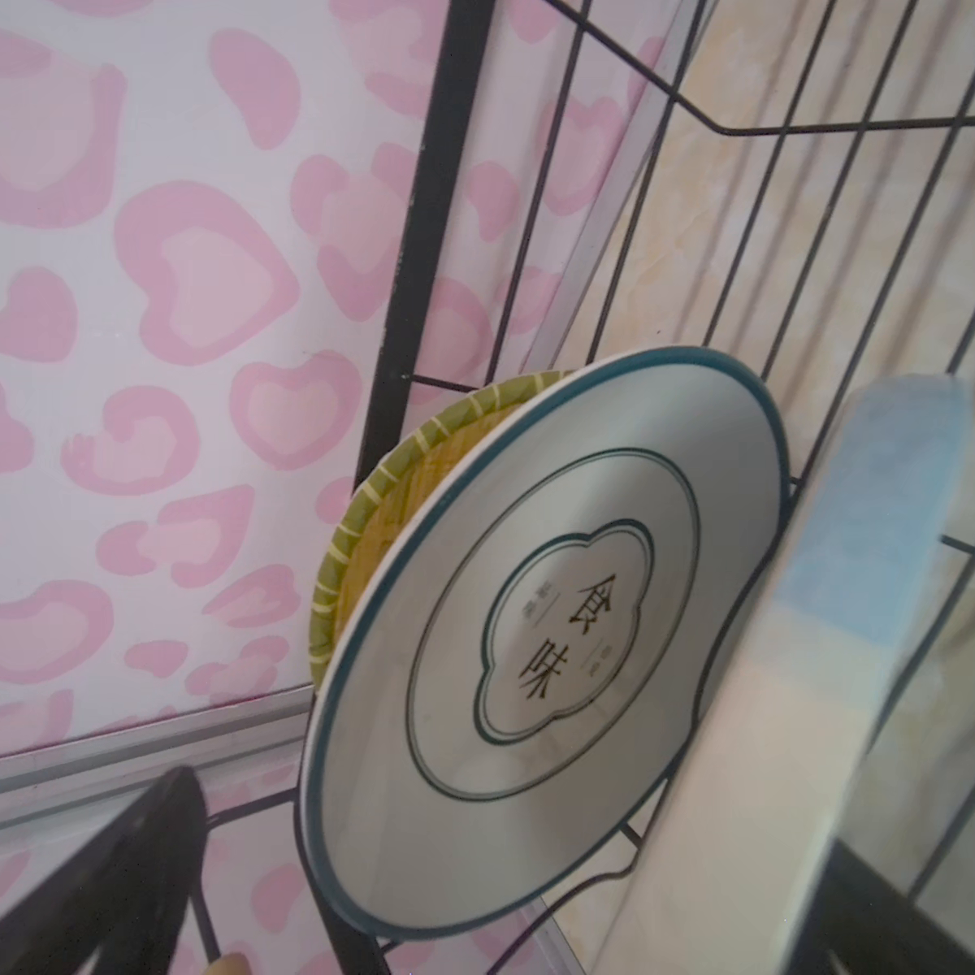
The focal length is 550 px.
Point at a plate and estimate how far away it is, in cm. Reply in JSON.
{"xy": [540, 624], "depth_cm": 18.2}
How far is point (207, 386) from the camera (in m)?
0.27
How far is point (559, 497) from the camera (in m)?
0.16
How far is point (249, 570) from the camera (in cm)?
34.3
